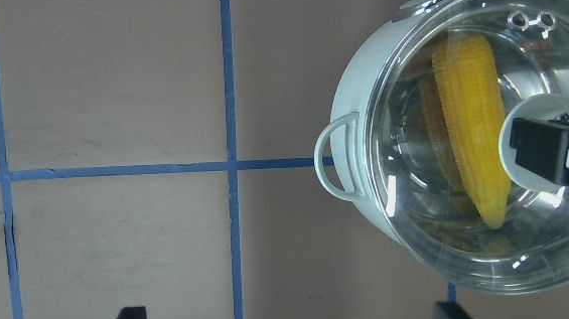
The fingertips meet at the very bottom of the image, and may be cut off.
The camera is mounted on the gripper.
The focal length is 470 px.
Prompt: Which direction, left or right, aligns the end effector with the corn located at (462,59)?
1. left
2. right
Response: 2.

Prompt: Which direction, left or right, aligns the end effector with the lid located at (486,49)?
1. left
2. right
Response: 2.

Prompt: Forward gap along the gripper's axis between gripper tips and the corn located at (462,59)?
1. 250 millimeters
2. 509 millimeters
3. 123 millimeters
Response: 1.

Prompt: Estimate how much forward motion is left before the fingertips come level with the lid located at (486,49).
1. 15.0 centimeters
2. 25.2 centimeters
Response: 2.

